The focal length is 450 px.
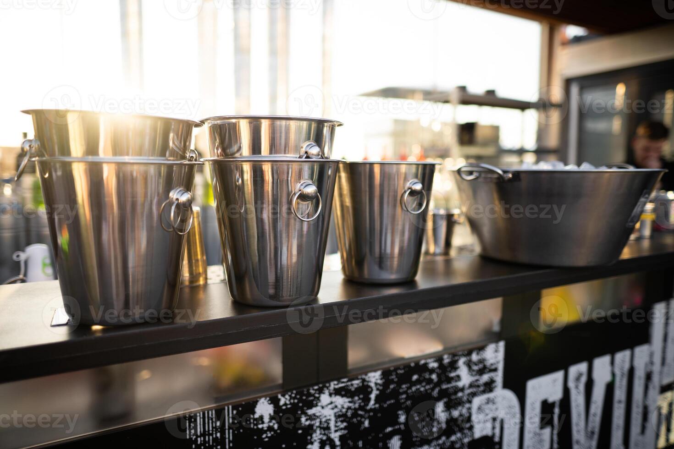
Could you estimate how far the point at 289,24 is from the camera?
4.46m

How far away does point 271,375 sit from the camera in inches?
35.9

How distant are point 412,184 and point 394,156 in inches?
154

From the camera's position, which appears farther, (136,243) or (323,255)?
(323,255)

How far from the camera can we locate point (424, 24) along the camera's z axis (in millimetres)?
5082

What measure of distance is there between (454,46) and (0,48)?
435cm

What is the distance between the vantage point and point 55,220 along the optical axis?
1.95ft

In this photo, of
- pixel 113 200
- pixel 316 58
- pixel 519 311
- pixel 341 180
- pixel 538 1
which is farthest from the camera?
pixel 316 58

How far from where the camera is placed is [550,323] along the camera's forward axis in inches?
56.2

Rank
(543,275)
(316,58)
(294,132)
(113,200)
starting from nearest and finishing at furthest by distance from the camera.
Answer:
(113,200), (294,132), (543,275), (316,58)

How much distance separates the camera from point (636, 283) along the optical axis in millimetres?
1740

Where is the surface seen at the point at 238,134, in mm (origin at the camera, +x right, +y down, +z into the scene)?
(-150, -138, 692)

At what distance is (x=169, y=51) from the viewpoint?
13.1ft

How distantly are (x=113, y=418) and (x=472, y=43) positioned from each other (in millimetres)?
5563

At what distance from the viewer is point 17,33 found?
3.22 m

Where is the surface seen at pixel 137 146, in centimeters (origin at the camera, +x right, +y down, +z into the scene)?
(-26, -10, 60)

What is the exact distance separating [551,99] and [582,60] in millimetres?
548

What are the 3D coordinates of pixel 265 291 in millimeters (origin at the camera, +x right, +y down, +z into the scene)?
(-113, 105, 718)

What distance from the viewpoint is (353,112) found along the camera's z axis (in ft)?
15.1

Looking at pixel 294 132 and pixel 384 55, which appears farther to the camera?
pixel 384 55

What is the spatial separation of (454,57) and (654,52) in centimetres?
200

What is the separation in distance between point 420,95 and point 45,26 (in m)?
3.23

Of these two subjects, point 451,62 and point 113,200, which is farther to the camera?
point 451,62
